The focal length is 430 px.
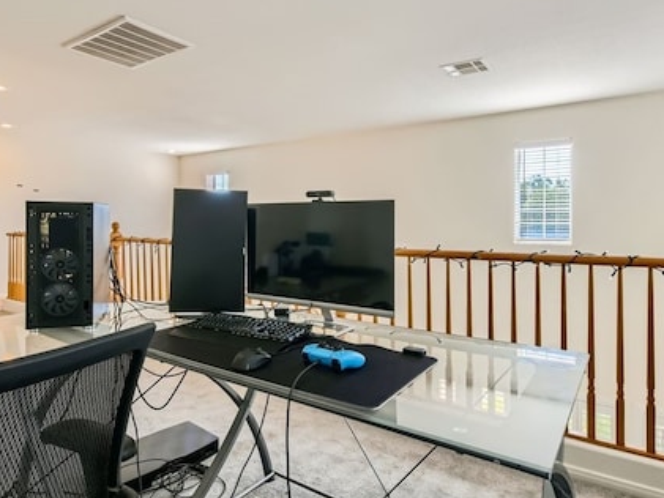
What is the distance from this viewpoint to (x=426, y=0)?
2.31 m

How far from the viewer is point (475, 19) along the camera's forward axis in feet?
8.32

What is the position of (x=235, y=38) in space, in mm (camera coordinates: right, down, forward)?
(-648, -1411, 2736)

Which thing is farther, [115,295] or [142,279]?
[142,279]

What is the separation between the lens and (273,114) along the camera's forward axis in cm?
471

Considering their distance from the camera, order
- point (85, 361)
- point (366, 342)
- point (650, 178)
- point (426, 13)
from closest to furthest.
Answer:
point (85, 361) → point (366, 342) → point (426, 13) → point (650, 178)

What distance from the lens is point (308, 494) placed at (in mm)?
1962

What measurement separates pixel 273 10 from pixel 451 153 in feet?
10.7

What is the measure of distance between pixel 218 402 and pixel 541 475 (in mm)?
2443

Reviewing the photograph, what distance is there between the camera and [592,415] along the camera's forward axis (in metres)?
2.21

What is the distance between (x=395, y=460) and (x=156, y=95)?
12.1 ft

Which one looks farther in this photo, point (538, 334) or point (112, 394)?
point (538, 334)

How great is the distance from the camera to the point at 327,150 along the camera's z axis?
20.0 ft

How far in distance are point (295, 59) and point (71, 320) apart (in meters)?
2.35

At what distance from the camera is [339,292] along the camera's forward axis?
62.3 inches

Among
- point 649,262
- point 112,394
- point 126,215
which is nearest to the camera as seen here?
point 112,394

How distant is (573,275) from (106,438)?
4.56m

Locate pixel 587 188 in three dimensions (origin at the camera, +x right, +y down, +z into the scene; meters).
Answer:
(2.54, -0.62, 4.39)

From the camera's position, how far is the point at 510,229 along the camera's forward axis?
4.82 metres

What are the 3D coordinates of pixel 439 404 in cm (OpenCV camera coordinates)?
(26, 37, 108)

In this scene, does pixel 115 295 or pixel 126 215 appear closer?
pixel 115 295

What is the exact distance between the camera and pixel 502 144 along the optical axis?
15.7ft

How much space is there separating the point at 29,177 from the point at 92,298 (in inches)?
210
